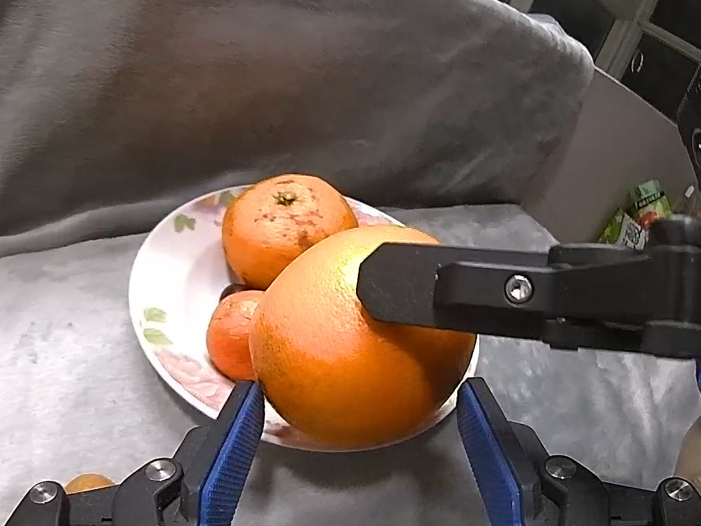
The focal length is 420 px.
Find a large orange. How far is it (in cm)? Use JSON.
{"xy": [352, 380], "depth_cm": 10.0}
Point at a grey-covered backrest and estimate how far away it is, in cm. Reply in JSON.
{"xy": [33, 55], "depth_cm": 13.9}
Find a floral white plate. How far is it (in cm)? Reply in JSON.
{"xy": [181, 275], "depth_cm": 20.1}
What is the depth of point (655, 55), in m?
1.360
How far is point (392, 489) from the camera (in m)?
0.169
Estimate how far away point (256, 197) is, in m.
0.203
